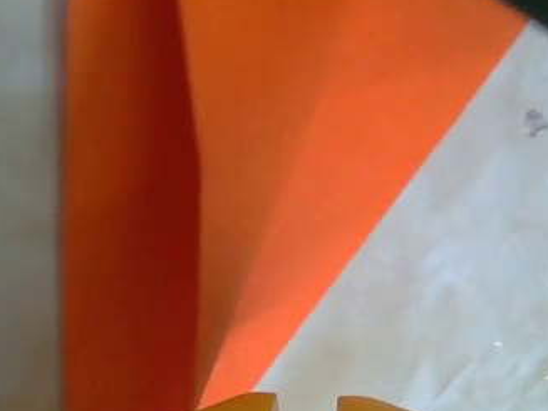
how far is it the spot at pixel (x=290, y=220) to the spot at pixel (x=391, y=321)
Answer in mm.
Answer: 43
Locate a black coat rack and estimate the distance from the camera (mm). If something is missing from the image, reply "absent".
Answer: absent
What's the depth of the spot at pixel (x=359, y=170) in this frame? Answer in mm.
Answer: 115
